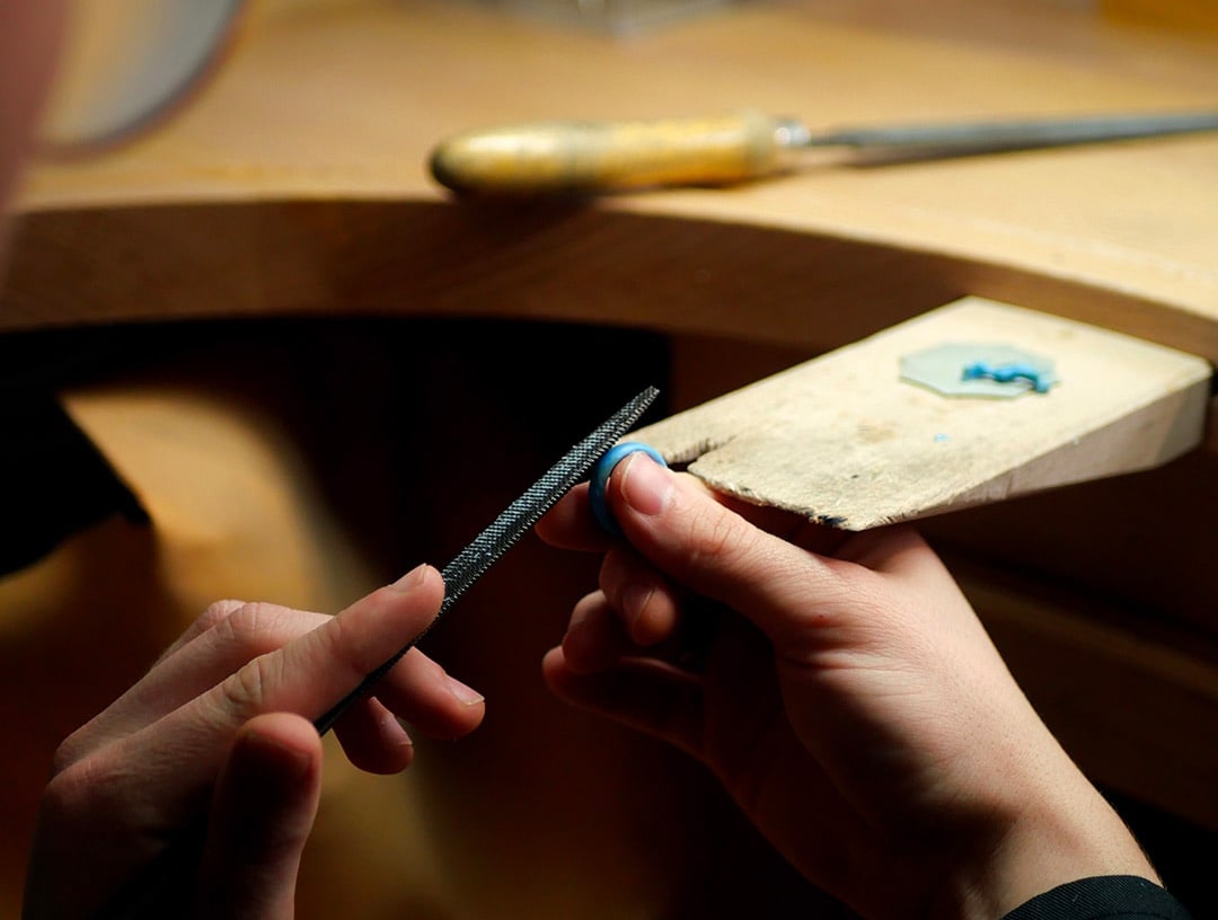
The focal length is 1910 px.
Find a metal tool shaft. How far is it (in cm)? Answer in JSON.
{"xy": [511, 531], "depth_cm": 43.0}
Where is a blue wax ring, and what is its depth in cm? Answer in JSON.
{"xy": [605, 479], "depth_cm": 45.9}
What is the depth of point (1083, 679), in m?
0.604
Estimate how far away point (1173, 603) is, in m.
0.607
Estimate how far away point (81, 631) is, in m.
0.554
